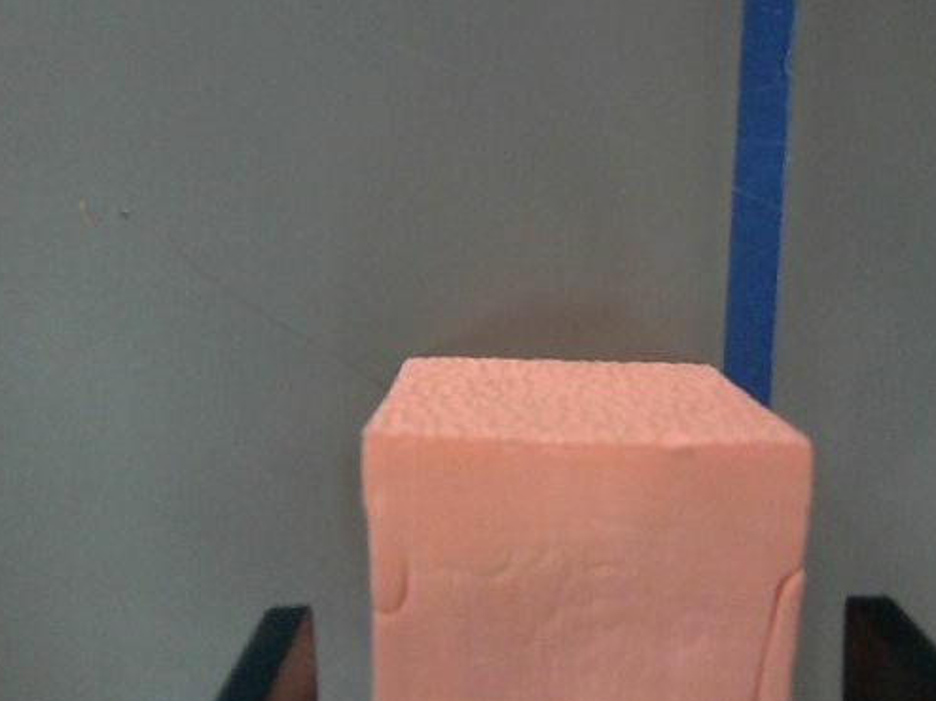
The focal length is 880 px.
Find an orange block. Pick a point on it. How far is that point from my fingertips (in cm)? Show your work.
Where the fingertips would meet: pixel (573, 623), depth ≈ 16.0 cm
Orange block: pixel (590, 569), depth ≈ 11.8 cm
Forward = object depth − fingertip depth = 11.8 − 16.0 = -4.2 cm
Right of the fingertips ≈ -0.1 cm
Down from the fingertips ≈ -2.2 cm
Total distance = √(forward² + right² + down²) = √((-4.2)² + (-0.1)² + (-2.2)²) = 4.7 cm
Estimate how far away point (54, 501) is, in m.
0.182
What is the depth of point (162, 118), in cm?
17.4
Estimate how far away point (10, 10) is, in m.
0.171
